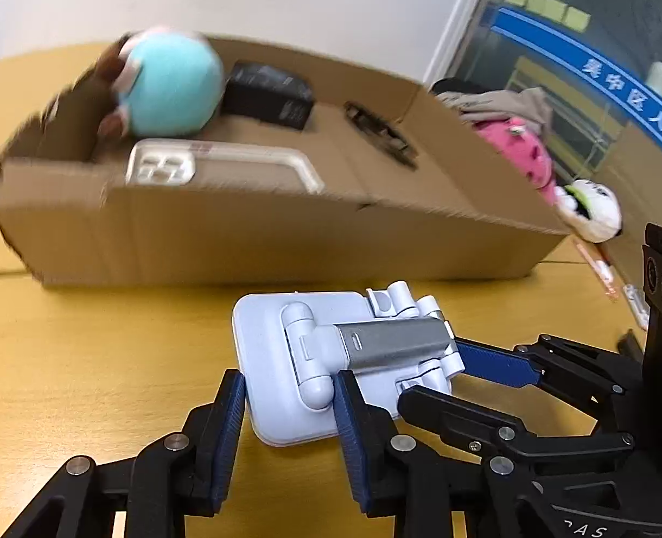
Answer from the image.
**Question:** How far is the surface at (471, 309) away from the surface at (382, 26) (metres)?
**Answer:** 0.942 m

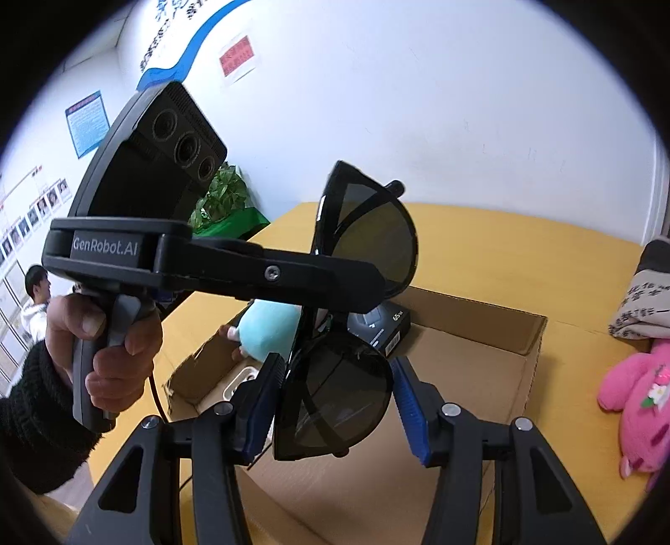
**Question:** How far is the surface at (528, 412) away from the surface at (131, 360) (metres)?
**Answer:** 0.404 m

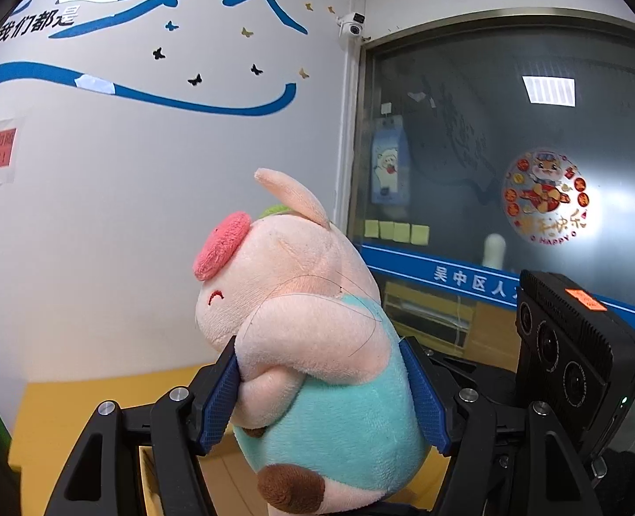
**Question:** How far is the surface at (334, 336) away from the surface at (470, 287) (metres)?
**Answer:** 0.914 m

